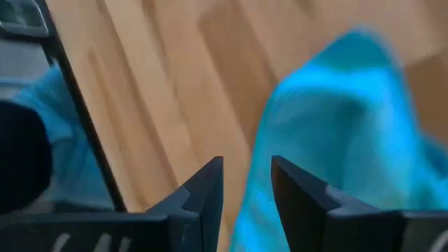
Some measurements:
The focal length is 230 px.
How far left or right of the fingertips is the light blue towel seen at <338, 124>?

Right 6.6 centimeters

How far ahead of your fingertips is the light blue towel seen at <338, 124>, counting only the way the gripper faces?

5.0 centimeters

